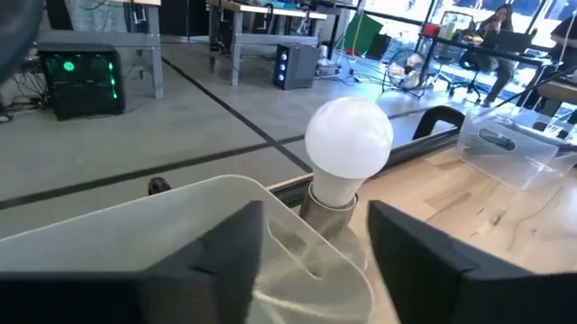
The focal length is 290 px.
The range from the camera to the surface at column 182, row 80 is 3.35 m.
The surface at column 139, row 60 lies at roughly 2.71 m from the camera.
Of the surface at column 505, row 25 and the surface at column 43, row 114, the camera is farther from the surface at column 505, row 25.
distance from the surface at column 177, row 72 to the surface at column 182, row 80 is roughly 0.34 m
